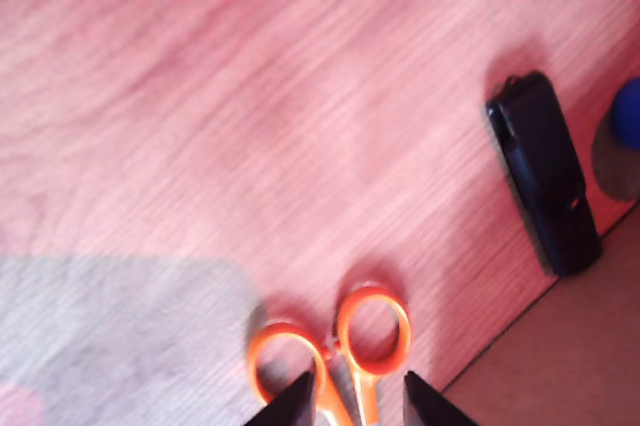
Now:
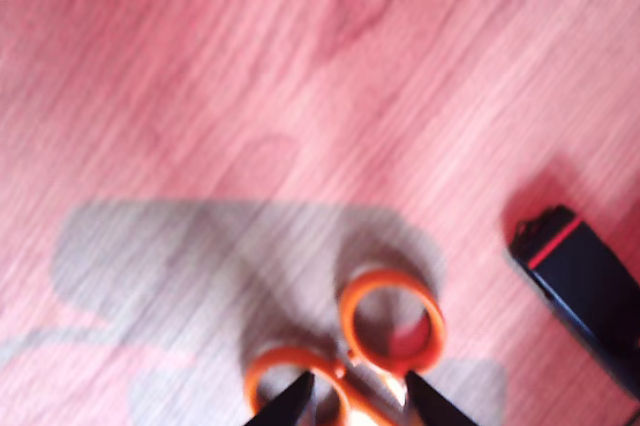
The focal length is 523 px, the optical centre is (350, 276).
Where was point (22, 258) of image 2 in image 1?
out of view
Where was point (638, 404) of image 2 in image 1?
[550, 280]
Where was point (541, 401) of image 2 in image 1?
[480, 256]
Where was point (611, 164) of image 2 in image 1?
[570, 58]
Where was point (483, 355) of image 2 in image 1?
[446, 198]
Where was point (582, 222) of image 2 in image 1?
[548, 86]
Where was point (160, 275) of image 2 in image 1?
[201, 23]
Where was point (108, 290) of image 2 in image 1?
[150, 20]
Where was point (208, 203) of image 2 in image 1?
out of view
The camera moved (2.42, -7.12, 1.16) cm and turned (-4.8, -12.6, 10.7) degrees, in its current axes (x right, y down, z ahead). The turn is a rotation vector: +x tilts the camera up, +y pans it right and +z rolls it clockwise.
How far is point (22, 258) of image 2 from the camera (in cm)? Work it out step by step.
In image 1: out of view, so can't triangulate
Estimated depth: about 11.8 cm
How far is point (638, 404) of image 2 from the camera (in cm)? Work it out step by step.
In image 1: (550, 280)
Lens distortion: small
Corrected for the turn = (550, 280) rotated by (4.8, 12.6, -10.7) degrees = (690, 180)
Shift in y = 180 - 404 = -224 px
Pixels from centre = 180 - 276 = -96 px
Depth = (focal length * move down - pixels from centre * move ahead) / shift = (523 * (-7.12) - (-96) * 1.16) / (-224) = (-3723.76 - (-111.36)) / (-224) = -3612.4 / (-224) = 16.1 cm
